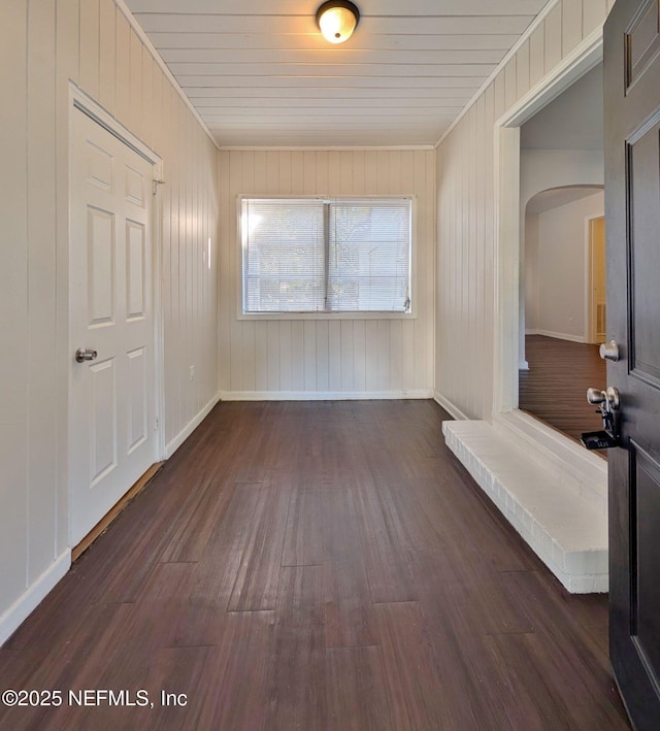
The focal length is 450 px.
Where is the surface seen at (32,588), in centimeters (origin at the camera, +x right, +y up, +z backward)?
(-106, -79, -158)

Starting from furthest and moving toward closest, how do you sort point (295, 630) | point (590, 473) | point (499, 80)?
point (499, 80) > point (590, 473) > point (295, 630)

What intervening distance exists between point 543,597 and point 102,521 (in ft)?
6.62

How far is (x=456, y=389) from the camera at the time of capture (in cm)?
424

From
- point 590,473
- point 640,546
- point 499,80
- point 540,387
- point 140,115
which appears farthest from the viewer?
point 540,387

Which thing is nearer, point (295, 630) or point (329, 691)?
point (329, 691)

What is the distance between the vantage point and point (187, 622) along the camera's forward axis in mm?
1533

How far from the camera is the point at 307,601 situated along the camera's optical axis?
1.65 meters

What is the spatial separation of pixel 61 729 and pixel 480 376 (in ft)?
10.5

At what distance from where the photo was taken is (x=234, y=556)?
195 centimetres

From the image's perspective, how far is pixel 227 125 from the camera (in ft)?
13.5

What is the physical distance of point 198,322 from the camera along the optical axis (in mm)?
4055

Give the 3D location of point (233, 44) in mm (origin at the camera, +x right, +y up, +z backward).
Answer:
(-604, 2008, -2789)

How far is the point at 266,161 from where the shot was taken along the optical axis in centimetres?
480

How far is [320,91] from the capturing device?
11.3ft

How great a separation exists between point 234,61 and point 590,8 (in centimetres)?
210

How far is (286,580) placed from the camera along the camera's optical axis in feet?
5.81

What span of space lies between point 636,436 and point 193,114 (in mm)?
4056

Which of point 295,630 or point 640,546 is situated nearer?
point 640,546

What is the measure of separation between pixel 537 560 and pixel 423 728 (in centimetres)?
100

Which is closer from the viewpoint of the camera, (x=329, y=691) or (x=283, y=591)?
(x=329, y=691)

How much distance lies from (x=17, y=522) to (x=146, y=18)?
2.67 meters

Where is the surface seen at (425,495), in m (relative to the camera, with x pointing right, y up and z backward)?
(0.55, -0.75, -2.56)
